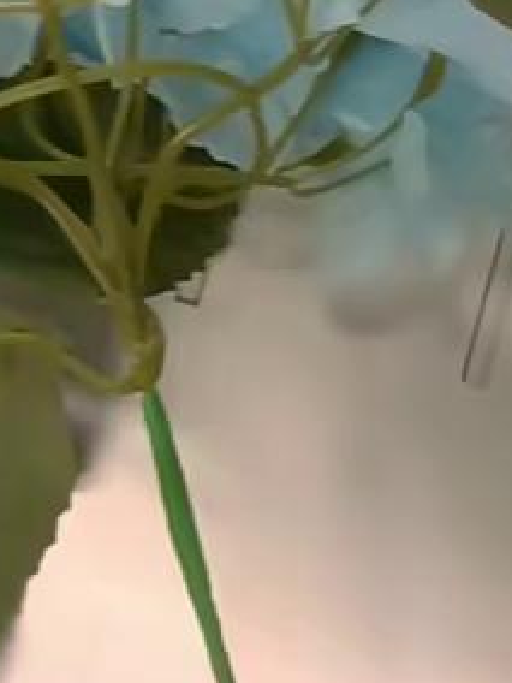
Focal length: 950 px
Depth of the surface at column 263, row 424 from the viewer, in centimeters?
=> I'd estimate 19.4cm.
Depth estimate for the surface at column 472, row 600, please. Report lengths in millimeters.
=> Roughly 184mm from the viewpoint.
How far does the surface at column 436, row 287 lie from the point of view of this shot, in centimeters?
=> I'd estimate 18.9cm.
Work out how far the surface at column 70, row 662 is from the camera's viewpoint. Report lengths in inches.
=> The depth is 7.8in.
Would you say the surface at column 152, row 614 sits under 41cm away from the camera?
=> yes
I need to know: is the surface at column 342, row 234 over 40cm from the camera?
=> no
